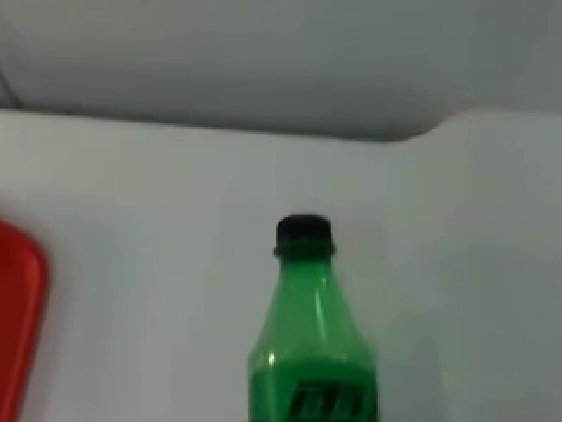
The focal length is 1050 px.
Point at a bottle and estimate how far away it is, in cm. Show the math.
Pixel: (309, 367)
Edge pixels: (251, 409), (377, 402)
Size in the image = sqrt((377 - 251)**2 + (409 - 402)**2) = 126 px
Physical size ~ 5.9 cm
Depth = focal length * physical size / size in the image = 1050 * 5.9 / 126 = 49.2 cm
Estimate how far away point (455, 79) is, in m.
0.58
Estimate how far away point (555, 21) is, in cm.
52.1
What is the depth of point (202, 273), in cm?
57.7
